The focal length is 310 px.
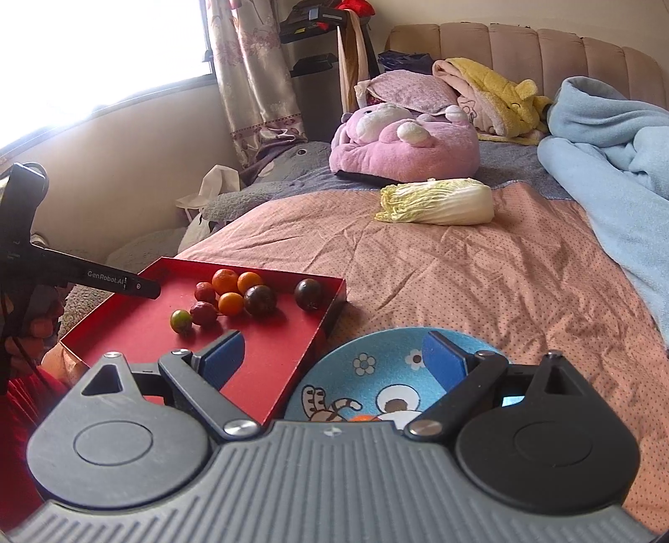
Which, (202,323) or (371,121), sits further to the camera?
(371,121)

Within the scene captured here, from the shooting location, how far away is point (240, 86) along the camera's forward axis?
4.749 ft

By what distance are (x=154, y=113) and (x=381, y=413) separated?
1.525 metres

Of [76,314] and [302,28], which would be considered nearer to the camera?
[76,314]

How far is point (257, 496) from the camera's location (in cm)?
3.8

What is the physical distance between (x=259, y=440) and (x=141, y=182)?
4.849 ft

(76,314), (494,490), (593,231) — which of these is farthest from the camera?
(76,314)

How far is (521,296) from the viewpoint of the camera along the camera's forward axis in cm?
32.2

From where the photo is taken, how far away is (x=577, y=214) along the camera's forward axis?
0.452 m

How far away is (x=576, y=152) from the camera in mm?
446

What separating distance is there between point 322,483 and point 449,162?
0.625 meters

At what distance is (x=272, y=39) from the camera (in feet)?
4.305

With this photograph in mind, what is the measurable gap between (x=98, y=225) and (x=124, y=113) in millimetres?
507

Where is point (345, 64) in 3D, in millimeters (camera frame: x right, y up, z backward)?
(56, 940, -1278)

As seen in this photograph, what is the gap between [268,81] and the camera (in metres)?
1.411

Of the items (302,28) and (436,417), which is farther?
(302,28)

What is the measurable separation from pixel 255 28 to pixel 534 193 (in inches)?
60.89

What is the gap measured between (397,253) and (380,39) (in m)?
1.867

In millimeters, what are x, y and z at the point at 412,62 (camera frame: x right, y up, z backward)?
(403, 1029, -1337)

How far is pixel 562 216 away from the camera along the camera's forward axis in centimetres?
45.2

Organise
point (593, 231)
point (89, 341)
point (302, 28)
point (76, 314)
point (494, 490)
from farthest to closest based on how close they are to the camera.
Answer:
point (302, 28) → point (76, 314) → point (593, 231) → point (89, 341) → point (494, 490)

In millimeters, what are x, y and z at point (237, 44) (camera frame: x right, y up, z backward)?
(-520, 1174, -1323)

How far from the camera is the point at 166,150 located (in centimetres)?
127.5
